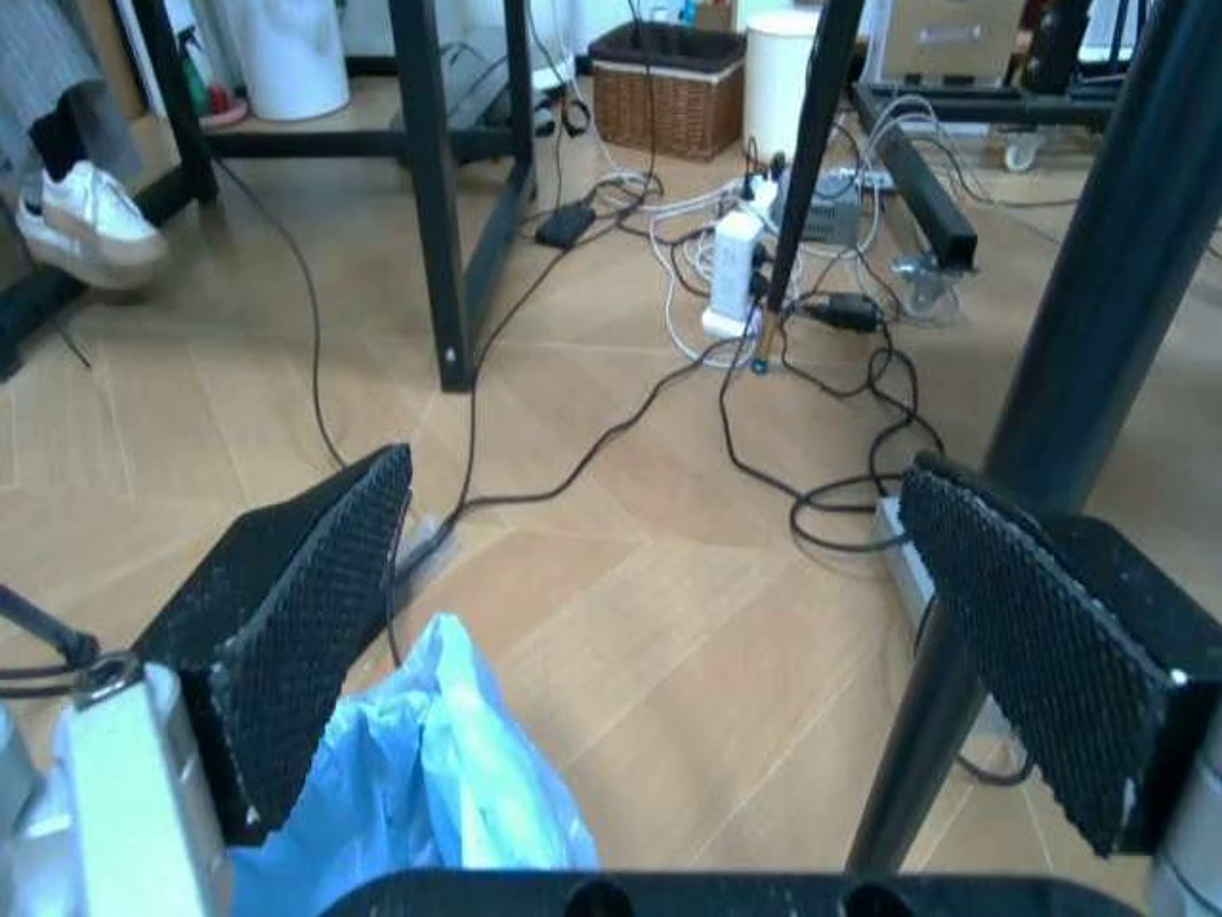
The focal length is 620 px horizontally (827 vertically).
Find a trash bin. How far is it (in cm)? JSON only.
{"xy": [291, 46], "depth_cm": 200.2}
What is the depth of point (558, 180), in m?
1.722
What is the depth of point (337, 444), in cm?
99.8
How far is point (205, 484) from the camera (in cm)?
93.8
